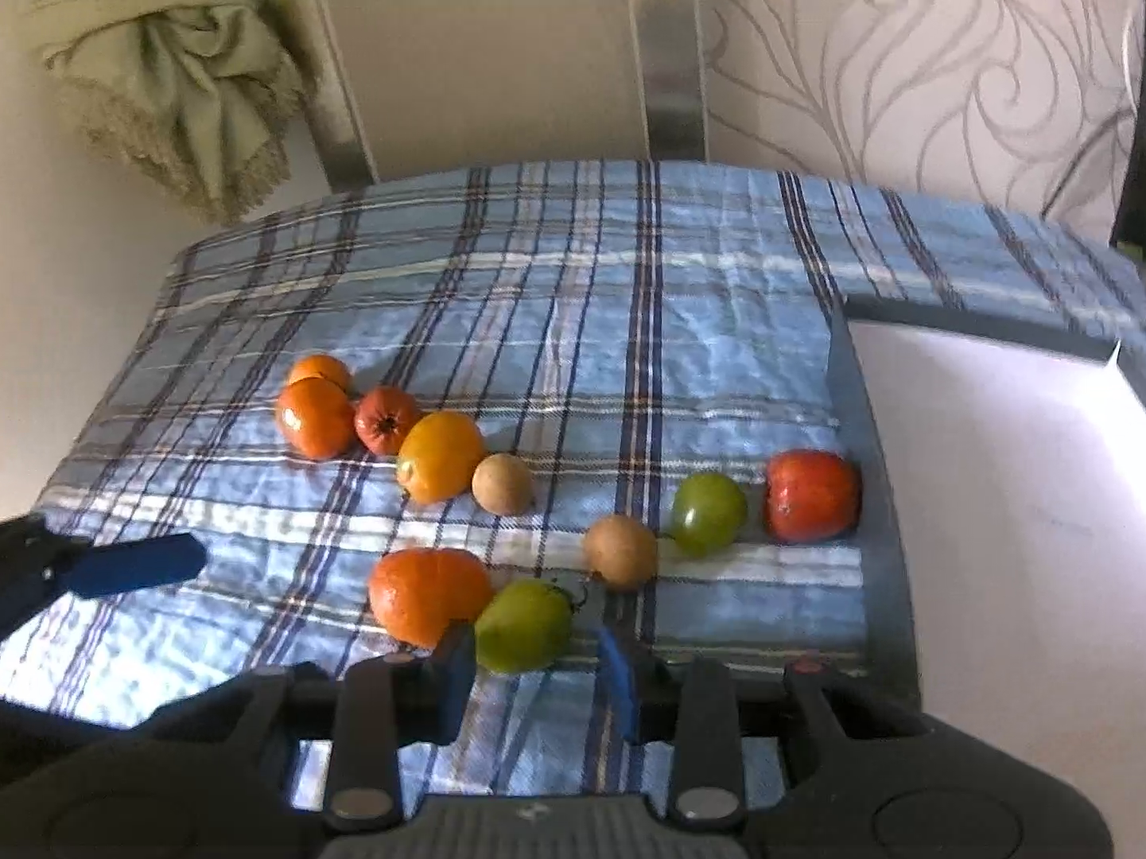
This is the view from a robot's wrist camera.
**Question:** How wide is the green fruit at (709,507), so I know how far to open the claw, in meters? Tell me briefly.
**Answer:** Just about 0.026m.

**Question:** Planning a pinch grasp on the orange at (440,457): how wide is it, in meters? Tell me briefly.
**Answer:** roughly 0.030m

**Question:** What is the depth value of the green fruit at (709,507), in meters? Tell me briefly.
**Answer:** Close to 0.190m.

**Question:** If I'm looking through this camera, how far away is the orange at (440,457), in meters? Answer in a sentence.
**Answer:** The depth is 0.224m.

